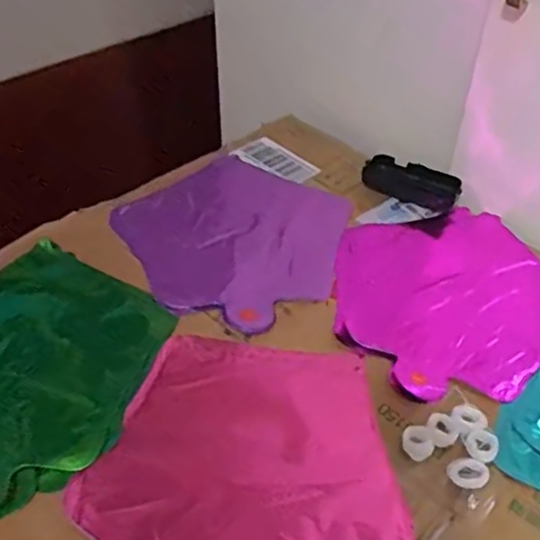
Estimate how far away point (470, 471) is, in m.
0.481
